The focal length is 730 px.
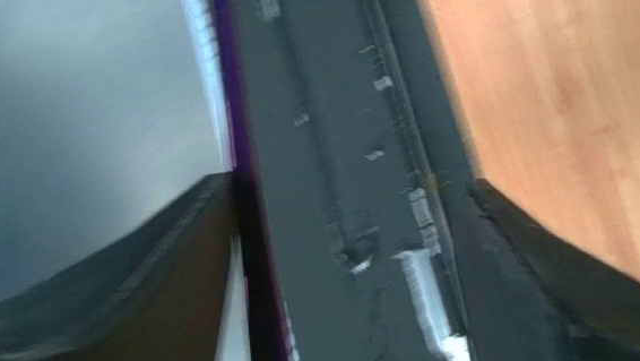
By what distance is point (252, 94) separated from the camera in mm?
500

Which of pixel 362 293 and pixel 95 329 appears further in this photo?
pixel 362 293

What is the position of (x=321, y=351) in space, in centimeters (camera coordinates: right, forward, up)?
(0.2, 48.2, -10.8)

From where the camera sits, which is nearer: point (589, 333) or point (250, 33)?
point (589, 333)

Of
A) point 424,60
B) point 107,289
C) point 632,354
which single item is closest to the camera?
point 632,354

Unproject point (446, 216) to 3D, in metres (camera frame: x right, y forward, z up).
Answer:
(0.077, 0.442, -0.021)

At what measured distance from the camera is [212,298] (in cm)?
12.2

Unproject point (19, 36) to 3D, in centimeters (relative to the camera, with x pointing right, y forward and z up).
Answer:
(-25.6, 62.4, 12.4)

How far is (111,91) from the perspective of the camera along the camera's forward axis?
0.570 metres

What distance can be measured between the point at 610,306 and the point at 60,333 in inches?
2.28

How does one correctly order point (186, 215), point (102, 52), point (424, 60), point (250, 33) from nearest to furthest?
point (186, 215)
point (424, 60)
point (250, 33)
point (102, 52)

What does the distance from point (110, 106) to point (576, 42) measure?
0.353m

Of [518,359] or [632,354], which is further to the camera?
[518,359]

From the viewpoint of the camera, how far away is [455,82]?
0.433 meters

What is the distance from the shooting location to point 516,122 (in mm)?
416

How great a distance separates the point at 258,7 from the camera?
495 mm

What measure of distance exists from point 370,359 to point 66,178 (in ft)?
0.963

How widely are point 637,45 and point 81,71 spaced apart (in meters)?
0.416

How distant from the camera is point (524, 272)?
0.305 feet

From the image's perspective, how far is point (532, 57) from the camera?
0.409m

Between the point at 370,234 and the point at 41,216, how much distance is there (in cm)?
30.3

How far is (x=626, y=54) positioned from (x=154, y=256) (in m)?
0.347

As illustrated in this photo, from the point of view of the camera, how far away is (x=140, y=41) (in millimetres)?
551
